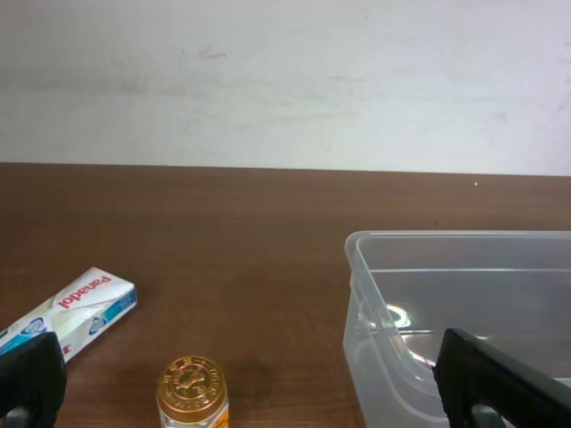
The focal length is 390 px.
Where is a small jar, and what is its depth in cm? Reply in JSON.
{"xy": [194, 404], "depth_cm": 21.5}
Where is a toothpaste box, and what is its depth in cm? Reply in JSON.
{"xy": [93, 302], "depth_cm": 31.1}
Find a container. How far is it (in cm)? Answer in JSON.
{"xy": [532, 289], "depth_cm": 31.3}
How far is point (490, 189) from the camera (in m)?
0.610
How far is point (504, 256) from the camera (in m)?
0.298
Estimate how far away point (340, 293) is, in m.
0.378
